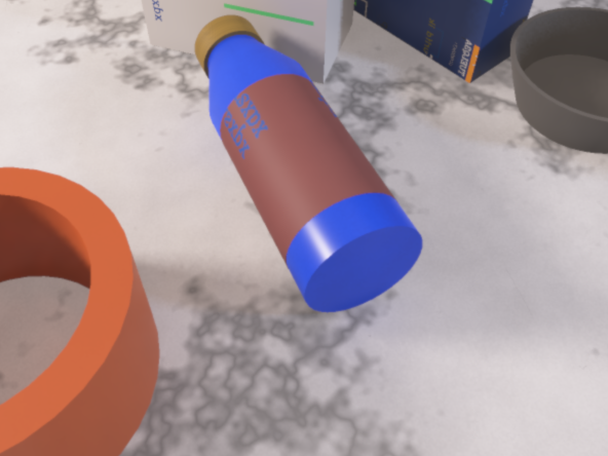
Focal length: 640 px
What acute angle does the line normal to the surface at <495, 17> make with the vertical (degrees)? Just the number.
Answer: 90
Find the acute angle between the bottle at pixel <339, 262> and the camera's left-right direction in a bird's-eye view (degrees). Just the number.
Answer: 66
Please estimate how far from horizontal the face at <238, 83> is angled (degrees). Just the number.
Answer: 31
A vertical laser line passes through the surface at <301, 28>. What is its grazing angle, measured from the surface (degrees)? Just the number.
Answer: 0
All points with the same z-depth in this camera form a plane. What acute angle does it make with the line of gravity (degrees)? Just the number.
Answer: 53
